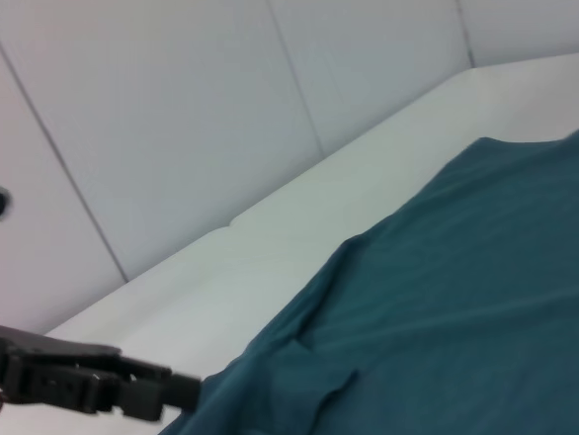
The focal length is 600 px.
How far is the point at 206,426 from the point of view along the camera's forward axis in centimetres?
43.6

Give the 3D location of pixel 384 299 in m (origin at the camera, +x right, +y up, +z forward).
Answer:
(0.082, -0.070, 0.516)

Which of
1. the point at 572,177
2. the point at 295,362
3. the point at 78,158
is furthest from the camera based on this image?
the point at 78,158

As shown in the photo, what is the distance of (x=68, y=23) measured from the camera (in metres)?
0.74

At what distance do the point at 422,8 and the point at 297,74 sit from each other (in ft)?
0.95

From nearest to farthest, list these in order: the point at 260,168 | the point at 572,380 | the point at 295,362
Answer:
1. the point at 572,380
2. the point at 295,362
3. the point at 260,168

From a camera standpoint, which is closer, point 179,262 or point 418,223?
point 418,223

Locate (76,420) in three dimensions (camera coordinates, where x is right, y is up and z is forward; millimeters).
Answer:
(-192, -184, 548)

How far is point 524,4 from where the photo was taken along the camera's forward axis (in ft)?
3.27

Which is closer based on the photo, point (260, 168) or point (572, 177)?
point (572, 177)

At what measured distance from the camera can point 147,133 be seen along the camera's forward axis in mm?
822

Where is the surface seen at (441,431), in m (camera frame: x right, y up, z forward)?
(0.091, -0.128, 0.361)

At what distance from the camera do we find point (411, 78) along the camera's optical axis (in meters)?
1.08

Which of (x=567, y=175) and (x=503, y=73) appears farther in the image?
(x=503, y=73)

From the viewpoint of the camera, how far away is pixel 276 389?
0.45 metres

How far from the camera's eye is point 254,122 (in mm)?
913

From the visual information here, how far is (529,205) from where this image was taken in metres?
0.56

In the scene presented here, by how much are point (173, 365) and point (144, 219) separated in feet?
1.05

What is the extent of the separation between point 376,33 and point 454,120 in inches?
9.20

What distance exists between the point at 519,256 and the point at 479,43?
723 millimetres

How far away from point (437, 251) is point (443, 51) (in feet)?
2.19

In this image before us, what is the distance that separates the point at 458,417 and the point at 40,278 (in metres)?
0.59

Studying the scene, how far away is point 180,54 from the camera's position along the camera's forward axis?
831 millimetres
